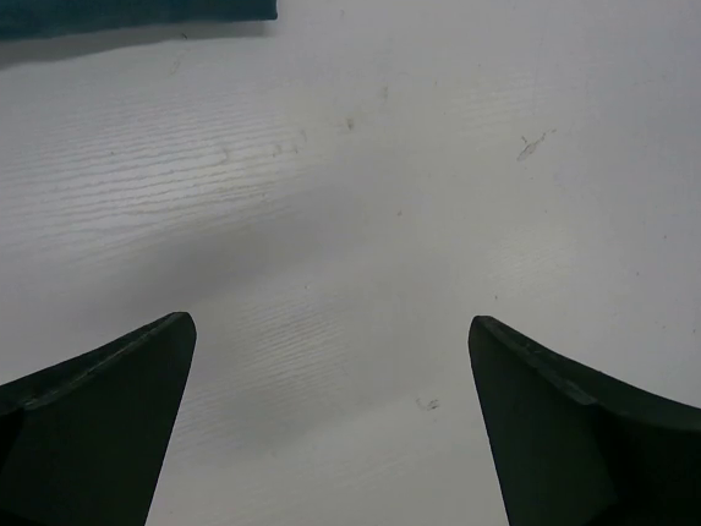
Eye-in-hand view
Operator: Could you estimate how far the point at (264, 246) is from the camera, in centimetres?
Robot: Approx. 27.7 cm
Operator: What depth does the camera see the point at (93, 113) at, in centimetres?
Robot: Approx. 24.4 cm
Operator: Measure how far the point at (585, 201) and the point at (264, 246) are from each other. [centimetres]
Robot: Approx. 23.4 cm
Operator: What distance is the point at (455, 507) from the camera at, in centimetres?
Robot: Approx. 33.3 cm
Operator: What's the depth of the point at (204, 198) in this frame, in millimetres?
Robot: Approx. 264 mm
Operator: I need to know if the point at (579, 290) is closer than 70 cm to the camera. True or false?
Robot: True
